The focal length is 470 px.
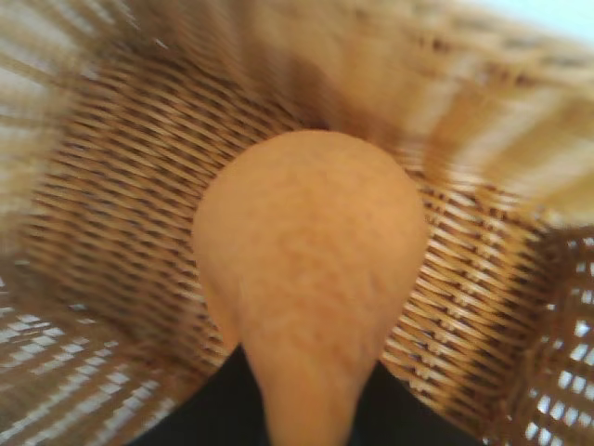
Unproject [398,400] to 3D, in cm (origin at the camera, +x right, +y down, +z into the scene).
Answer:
(1.6, 3.0, 7.7)

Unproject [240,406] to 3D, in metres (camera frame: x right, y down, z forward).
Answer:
(-0.009, 0.030, 0.074)

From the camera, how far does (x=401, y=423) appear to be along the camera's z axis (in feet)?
0.23

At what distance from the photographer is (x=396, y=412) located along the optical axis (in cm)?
7.3

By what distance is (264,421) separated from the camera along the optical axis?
0.07 metres

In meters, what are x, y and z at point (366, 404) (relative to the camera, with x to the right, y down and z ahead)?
(0.010, 0.030, 0.076)

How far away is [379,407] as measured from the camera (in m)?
0.07

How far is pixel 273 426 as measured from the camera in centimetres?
6.8

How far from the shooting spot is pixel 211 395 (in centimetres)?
7.7

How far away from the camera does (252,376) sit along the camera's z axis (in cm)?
8.2

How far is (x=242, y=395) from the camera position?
0.253ft

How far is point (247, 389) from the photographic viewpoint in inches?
3.10
